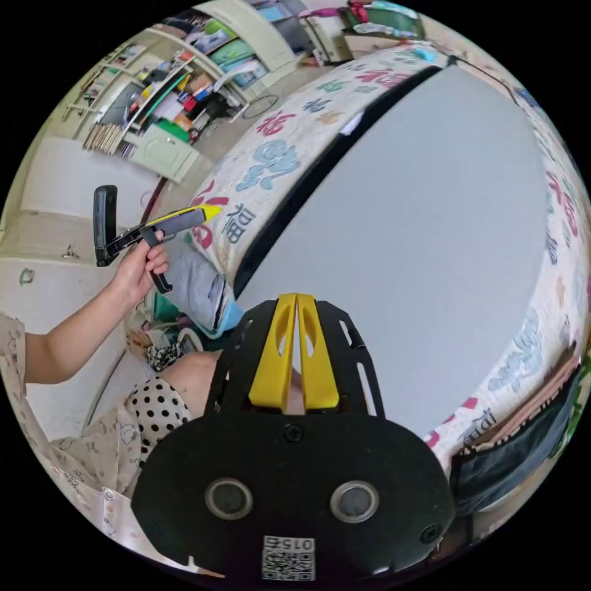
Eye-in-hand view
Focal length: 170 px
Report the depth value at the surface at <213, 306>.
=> 0.213 m
